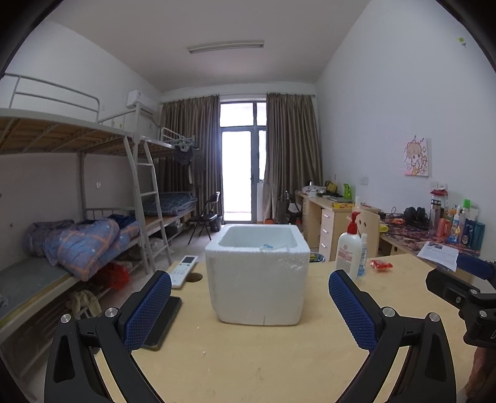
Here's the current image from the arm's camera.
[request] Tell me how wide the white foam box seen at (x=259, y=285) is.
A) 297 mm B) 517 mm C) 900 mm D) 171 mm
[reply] D)
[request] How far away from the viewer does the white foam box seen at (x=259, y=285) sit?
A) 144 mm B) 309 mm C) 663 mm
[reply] B)
